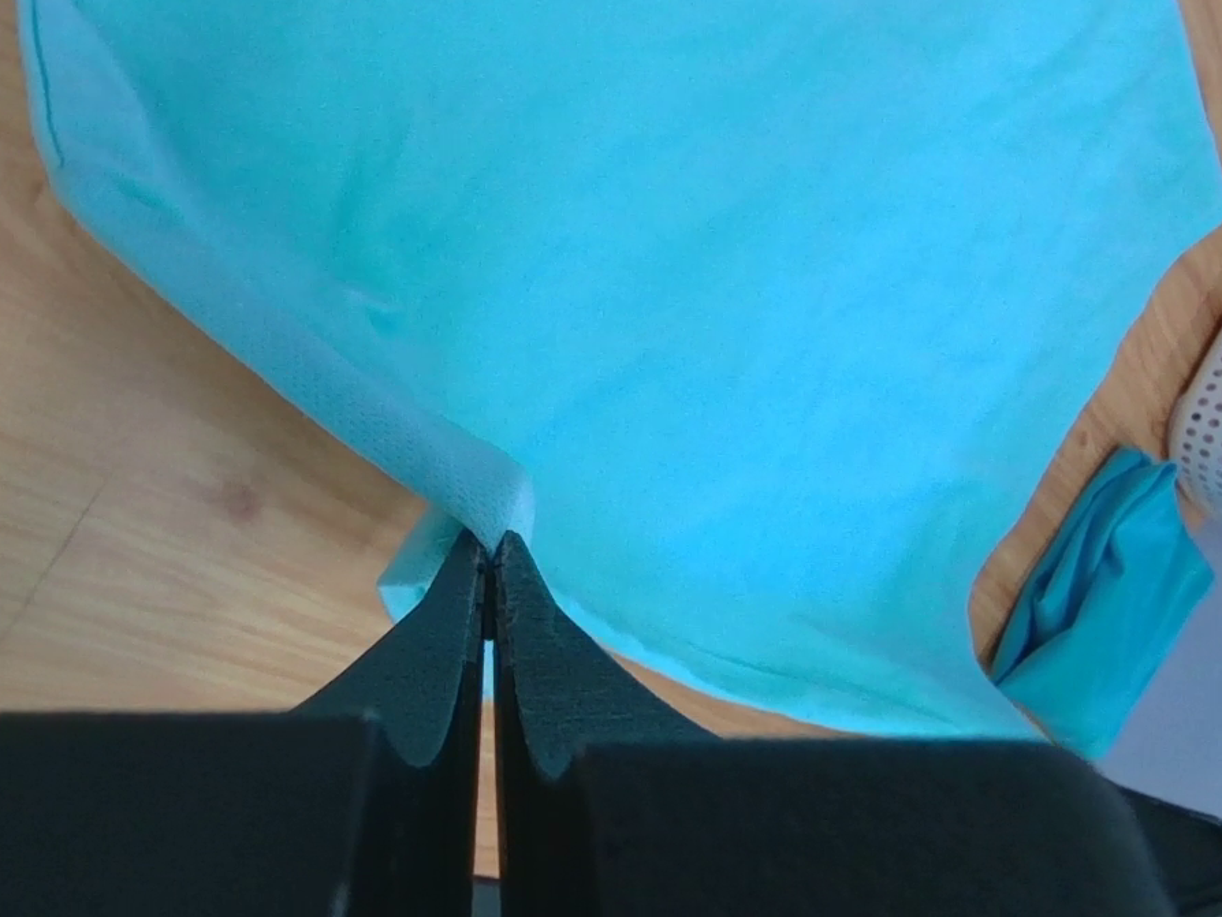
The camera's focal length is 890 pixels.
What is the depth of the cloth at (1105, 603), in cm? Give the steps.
Real size: about 18.3 cm
Opposite edges: (1033, 718), (1176, 493)
Size in the image = sqrt((1176 - 1033)^2 + (718 - 493)^2) = 267 px
Depth = focal length * real size / size in the image = 890 * 18.3 / 267 = 61.0 cm
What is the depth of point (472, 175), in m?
0.291
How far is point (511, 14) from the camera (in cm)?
27.9
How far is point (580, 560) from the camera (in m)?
0.365
